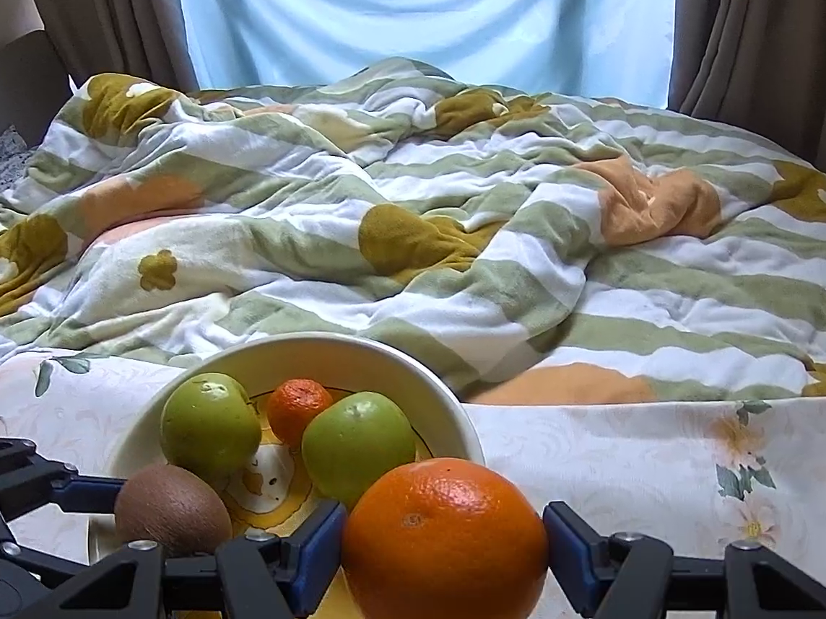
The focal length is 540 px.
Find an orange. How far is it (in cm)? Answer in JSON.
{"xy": [442, 547], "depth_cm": 11.1}
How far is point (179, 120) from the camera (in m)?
0.79
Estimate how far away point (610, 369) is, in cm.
49.9
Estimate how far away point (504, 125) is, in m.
0.86
